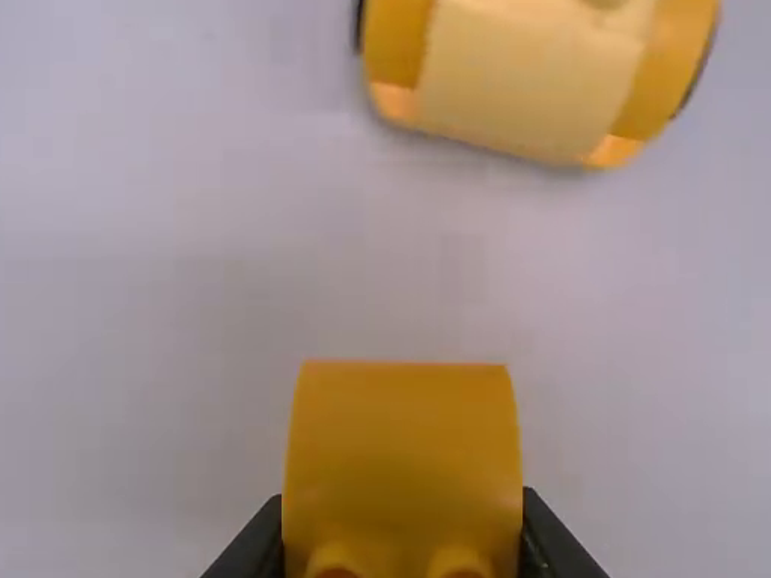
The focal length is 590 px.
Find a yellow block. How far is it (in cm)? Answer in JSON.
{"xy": [405, 486], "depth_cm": 7.4}
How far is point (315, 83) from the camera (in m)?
0.126
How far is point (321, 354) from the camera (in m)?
0.135
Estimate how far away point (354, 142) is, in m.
0.128
